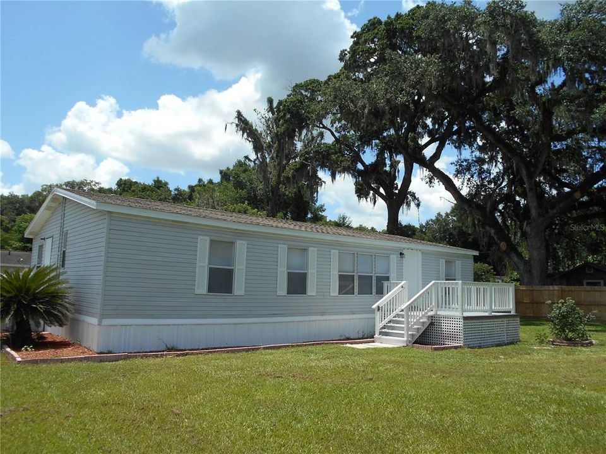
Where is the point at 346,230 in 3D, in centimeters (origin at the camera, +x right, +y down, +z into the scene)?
(143, 11, 1614)

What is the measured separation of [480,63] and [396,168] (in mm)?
10394

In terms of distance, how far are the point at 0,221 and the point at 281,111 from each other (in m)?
35.4

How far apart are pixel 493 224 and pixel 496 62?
8.37m

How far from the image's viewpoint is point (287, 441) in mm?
4574

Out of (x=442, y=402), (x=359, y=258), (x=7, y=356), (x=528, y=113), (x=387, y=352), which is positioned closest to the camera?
(x=442, y=402)

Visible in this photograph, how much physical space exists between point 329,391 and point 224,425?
1.89m

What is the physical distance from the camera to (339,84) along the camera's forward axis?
2441 centimetres

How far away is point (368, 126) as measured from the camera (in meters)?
26.0

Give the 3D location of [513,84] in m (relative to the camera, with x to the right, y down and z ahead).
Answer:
(8.57, -5.82, 19.91)

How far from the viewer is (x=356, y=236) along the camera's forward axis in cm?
1428

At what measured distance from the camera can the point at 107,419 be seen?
16.3 ft

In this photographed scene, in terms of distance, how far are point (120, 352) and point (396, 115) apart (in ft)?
61.5

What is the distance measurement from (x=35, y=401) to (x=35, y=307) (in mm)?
4728

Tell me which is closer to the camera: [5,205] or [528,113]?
[528,113]

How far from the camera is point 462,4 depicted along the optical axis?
20375mm

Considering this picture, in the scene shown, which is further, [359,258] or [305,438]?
[359,258]

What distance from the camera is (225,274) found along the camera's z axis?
37.9 ft

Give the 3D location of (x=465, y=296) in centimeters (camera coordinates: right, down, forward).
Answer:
(415, 176, 1247)

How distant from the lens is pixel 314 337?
516 inches

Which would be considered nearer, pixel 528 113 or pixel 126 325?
pixel 126 325

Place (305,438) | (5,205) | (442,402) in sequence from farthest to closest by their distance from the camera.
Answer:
(5,205), (442,402), (305,438)

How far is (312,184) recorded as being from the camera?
2902 cm
